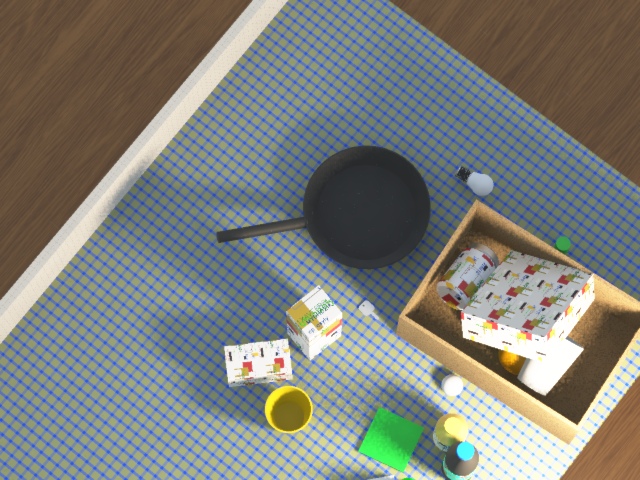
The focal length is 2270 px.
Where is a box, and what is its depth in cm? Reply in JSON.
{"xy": [258, 362], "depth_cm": 415.3}
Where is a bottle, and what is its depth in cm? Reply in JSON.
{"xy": [449, 431], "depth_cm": 405.6}
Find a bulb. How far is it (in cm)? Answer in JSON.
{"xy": [476, 181], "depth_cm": 426.9}
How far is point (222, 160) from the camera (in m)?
4.318
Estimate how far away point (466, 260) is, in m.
4.137
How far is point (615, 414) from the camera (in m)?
4.975
